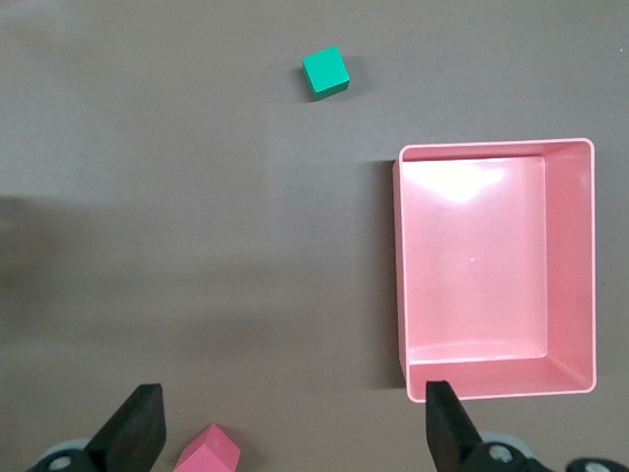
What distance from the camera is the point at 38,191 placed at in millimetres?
634

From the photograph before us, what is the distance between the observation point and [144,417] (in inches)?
5.31

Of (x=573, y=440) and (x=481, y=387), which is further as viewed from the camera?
(x=573, y=440)

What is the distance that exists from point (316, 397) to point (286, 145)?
0.371m

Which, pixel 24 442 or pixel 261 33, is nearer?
pixel 261 33

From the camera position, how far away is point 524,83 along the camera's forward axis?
2.022 ft

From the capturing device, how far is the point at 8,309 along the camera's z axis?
2.125 feet

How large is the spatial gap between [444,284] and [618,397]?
318 millimetres

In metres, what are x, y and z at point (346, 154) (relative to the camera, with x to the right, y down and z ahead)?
(0.046, -0.116, 0.630)

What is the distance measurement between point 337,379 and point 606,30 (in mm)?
631

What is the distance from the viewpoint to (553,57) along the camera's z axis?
61.3 cm

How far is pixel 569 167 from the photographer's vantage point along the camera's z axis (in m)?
0.585

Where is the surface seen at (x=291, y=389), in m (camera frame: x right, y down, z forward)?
(-0.033, 0.226, 0.658)

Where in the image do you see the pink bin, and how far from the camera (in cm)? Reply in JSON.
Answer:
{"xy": [495, 271], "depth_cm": 64.1}

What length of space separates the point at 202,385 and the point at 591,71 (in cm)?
71.9

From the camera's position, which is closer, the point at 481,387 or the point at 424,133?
the point at 481,387

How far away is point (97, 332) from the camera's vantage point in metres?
0.651

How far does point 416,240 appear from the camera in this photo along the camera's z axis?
0.638 m
